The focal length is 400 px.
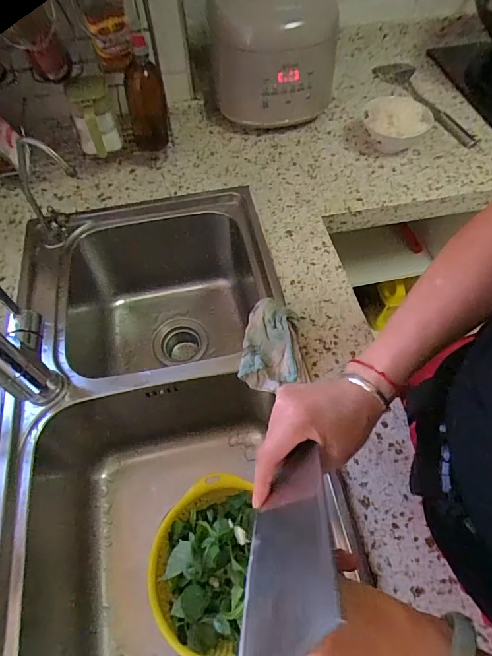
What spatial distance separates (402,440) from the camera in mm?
494

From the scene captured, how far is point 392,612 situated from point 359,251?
850 mm

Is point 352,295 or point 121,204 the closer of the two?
point 352,295

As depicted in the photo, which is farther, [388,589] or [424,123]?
[424,123]

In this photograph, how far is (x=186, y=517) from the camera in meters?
0.589

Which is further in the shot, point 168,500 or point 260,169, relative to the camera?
point 260,169

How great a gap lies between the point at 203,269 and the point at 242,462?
38.5 cm

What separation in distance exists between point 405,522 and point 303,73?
0.745 metres

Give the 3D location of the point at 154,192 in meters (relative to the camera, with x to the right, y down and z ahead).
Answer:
(-0.169, -0.251, 0.748)

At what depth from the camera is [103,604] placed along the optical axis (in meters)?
0.577

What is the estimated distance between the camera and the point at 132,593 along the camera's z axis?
60.2 centimetres

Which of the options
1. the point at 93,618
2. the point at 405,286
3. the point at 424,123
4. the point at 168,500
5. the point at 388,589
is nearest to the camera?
the point at 388,589

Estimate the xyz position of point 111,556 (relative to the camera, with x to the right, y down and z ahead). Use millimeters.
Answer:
(-206, 350, 618)

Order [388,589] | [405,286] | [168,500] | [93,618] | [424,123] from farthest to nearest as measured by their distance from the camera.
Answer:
[405,286] > [424,123] > [168,500] > [93,618] > [388,589]

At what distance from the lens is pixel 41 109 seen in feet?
2.451

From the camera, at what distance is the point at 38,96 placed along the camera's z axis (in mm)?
711

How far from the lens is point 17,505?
1.563ft

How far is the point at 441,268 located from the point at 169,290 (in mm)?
590

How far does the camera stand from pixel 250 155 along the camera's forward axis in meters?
0.800

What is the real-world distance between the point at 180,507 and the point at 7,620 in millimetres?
233

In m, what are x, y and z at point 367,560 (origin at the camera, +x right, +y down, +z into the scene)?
(0.129, 0.248, 0.429)

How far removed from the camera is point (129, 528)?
64.7 centimetres

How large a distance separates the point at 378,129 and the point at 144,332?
1.953ft
